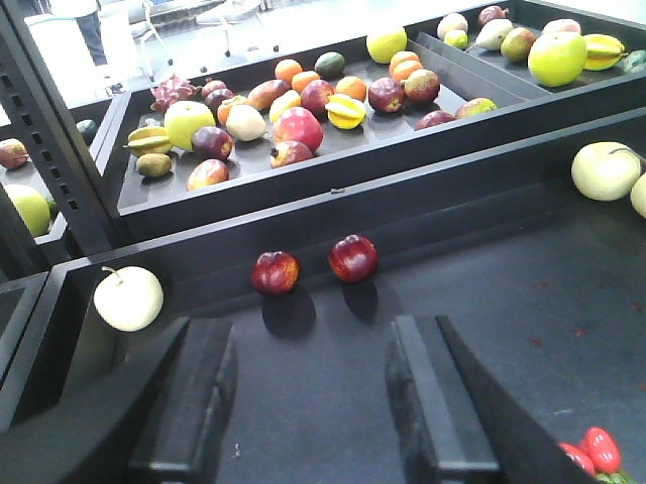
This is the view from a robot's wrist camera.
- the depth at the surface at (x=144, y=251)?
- Around 27.9 in
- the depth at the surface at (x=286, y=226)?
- Around 29.0 in
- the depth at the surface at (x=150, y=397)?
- Around 3.6 in
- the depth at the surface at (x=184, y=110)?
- Around 42.9 in
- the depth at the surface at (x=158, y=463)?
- Around 3.2 in
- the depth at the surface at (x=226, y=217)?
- Around 33.0 in
